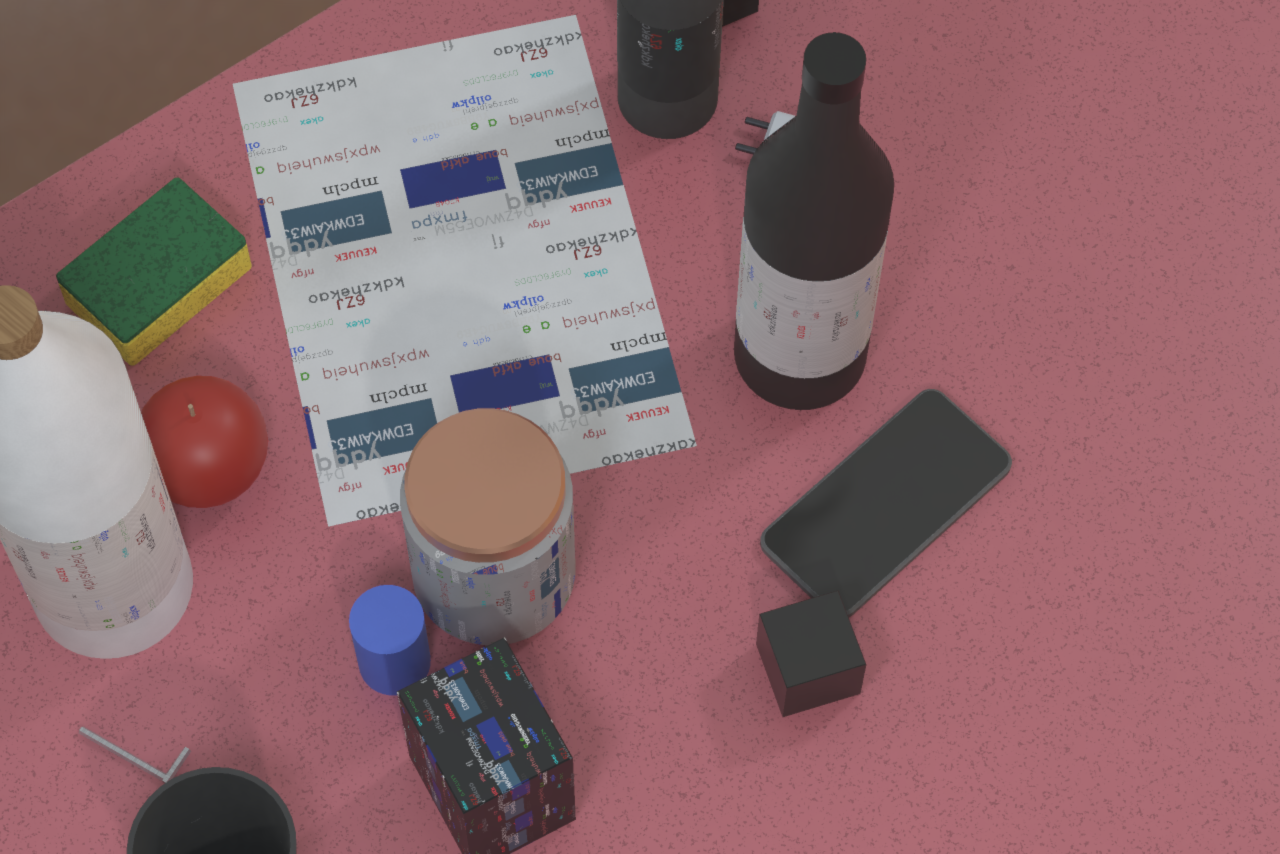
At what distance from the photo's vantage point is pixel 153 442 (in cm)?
156.3

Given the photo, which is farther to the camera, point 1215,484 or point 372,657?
point 1215,484

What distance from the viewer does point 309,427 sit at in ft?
5.358

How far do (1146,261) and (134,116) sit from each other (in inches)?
36.45

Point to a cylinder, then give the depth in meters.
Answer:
(389,638), 1.513 meters

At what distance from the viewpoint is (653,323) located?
65.48 inches

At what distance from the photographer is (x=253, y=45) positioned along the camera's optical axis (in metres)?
2.314

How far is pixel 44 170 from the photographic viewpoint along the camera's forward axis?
2260mm

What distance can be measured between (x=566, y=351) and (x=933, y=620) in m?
0.260

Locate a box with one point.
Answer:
(488, 752)

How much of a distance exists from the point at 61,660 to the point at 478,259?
0.331m

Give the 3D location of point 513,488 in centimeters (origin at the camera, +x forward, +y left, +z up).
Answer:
(148.2, 6.4, -3.1)

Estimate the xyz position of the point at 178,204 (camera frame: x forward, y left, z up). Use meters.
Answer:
(1.657, 0.263, 0.127)

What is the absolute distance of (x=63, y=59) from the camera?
216.5 cm

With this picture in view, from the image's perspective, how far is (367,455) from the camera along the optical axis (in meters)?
1.626

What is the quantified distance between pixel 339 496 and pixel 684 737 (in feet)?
0.778

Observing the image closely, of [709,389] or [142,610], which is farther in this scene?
[709,389]

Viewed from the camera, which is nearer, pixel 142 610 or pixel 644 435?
pixel 142 610

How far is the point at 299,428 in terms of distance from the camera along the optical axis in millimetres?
1633
